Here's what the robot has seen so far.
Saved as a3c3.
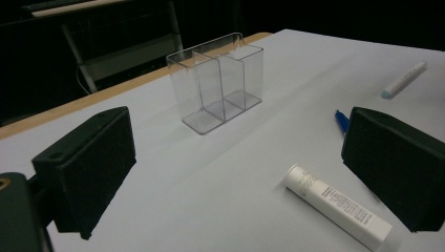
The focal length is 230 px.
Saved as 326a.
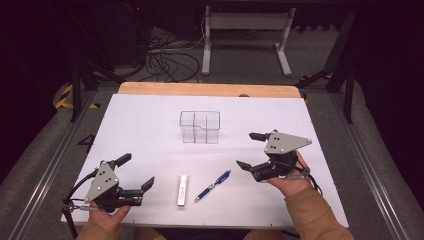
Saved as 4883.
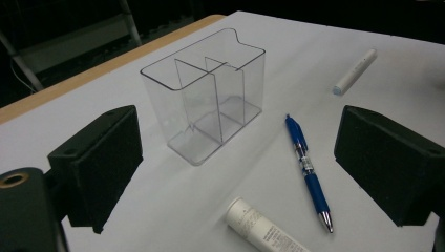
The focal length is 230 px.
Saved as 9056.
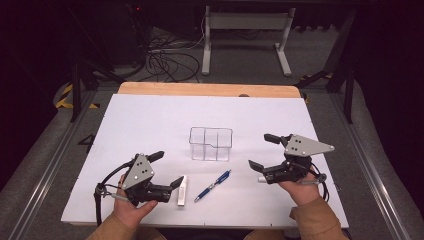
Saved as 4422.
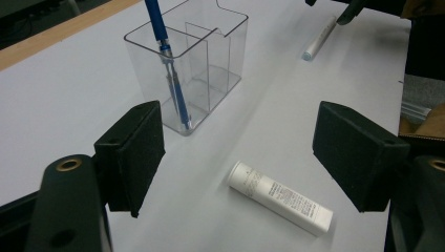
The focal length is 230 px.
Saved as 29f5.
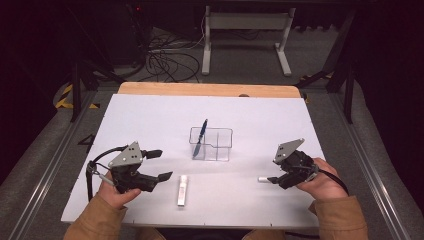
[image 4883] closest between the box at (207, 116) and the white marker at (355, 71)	The box
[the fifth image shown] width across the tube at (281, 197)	2 cm
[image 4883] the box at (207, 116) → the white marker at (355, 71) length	26 cm
